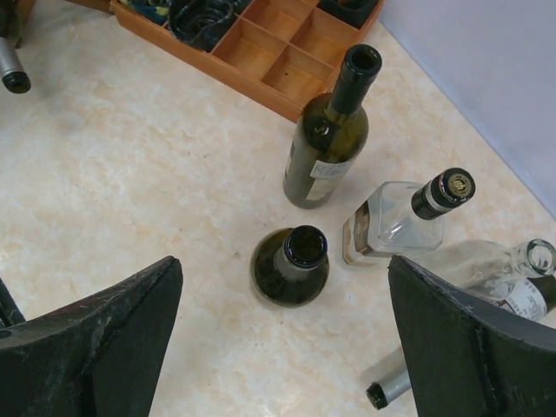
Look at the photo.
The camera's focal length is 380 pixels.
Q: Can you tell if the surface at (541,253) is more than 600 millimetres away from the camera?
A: nope
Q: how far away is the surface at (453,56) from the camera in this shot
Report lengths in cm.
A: Estimated at 59.2 centimetres.
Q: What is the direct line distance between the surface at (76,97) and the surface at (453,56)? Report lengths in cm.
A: About 59.1 centimetres, straight-line.
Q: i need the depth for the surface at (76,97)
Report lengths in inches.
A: Looks like 22.6 inches.
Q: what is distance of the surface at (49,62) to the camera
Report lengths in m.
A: Estimated at 0.588 metres.
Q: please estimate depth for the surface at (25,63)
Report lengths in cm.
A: 58.3 centimetres from the camera.
